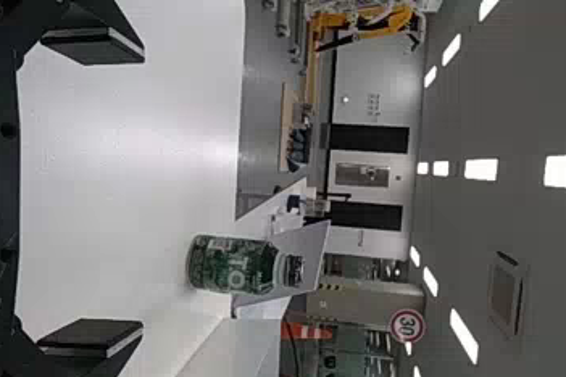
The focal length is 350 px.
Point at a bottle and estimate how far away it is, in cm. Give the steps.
Pixel: (236, 266)
Opposite edges: (189, 261), (302, 272)
Size in pixels = sqrt((302 - 189)**2 + (272 - 261)**2) = 114 px
Physical size ~ 12.9 cm
Distance = focal length * physical size / size in pixels = 350 * 12.9 / 114 = 39.6 cm
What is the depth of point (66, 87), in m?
0.221
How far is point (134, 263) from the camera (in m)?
0.306
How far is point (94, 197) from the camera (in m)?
0.251
